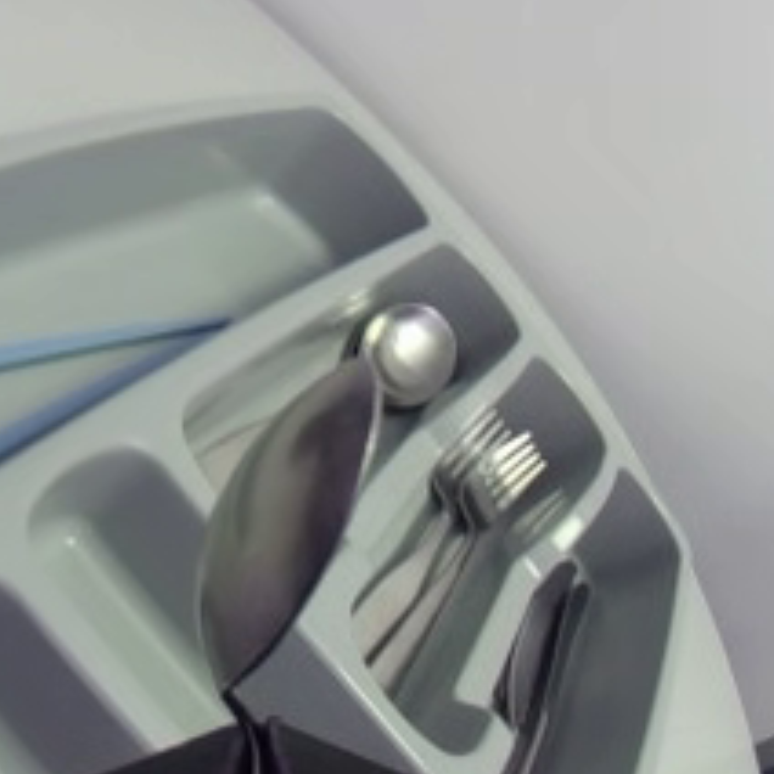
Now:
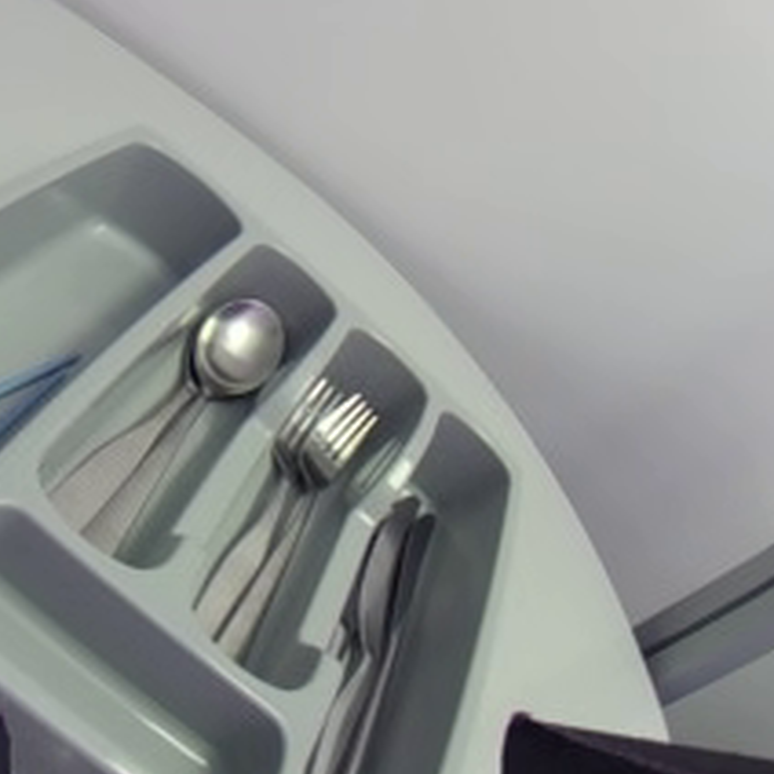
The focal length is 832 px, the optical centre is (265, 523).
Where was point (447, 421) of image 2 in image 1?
[624, 480]
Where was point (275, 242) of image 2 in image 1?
[460, 245]
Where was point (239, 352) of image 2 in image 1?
[407, 359]
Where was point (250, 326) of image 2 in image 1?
[422, 333]
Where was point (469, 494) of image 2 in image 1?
[629, 569]
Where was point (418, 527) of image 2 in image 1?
[572, 597]
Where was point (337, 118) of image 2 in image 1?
[513, 154]
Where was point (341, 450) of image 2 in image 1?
[507, 491]
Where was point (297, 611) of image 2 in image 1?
[452, 664]
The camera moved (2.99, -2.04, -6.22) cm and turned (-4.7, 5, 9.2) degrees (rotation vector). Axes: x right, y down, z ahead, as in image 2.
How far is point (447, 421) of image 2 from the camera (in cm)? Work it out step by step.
Match in image 1: (624, 480)
Lens distortion: too large to triangulate
Depth ≈ 43.9 cm
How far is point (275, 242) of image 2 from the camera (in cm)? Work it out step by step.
Match in image 1: (460, 245)
Lens distortion: too large to triangulate
Depth ≈ 41.4 cm
